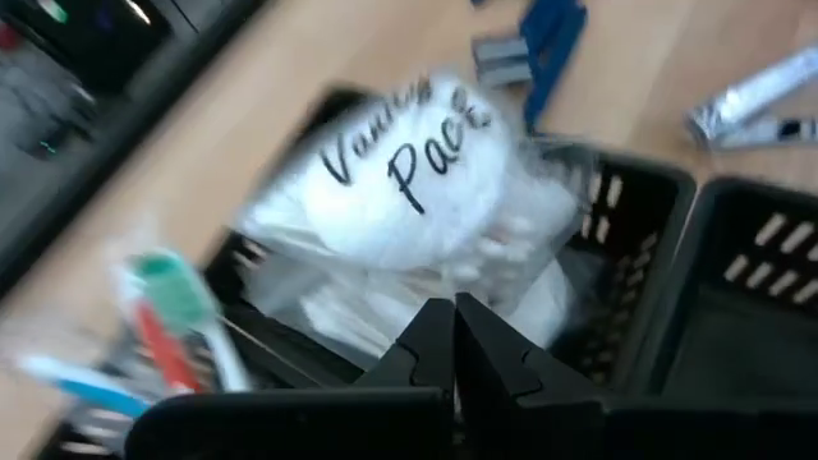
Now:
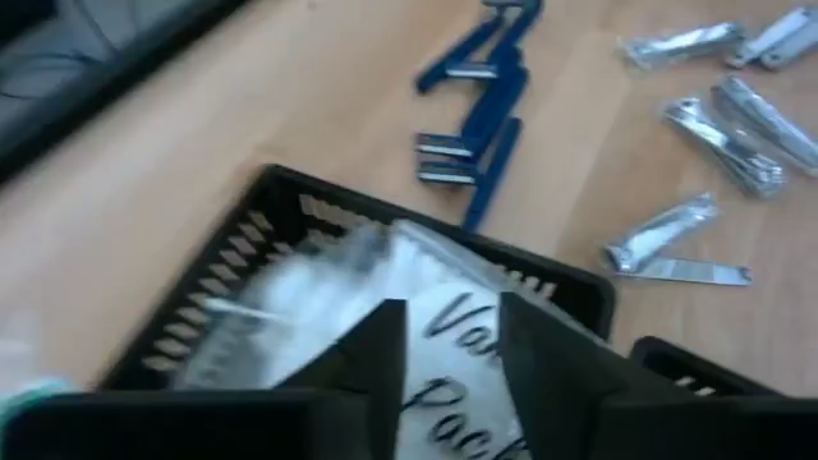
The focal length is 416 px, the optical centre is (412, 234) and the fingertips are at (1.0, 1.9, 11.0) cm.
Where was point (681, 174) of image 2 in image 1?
[797, 26]
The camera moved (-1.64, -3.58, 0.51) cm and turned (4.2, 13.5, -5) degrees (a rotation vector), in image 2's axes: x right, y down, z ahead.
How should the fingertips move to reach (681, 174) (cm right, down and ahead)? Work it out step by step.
In image 1: (797, 26)
Lens distortion: small
Corrected for the turn = (797, 26) rotated by (-4.2, -13.5, 5) degrees = (650, 116)
Parallax in y = 116 - 174 = -58 px
Pixels from centre = 116 - 234 = -118 px
Depth = (focal length * move down - pixels from centre * move ahead) / parallax = (416 * (-3.58) - (-118) * 0.51) / (-58) = (-1489.28 - (-60.18)) / (-58) = -1429.1 / (-58) = 24.6 cm
Right of the camera ~ 16.1 cm
Down from the camera ~ -3.6 cm
From the fingertips = (right, down, depth) - fingertips = (16.1, -3.6, 24.6) - (1.0, 1.9, 11.0) = (15.1, -5.5, 13.6) cm
Between the fingers? no
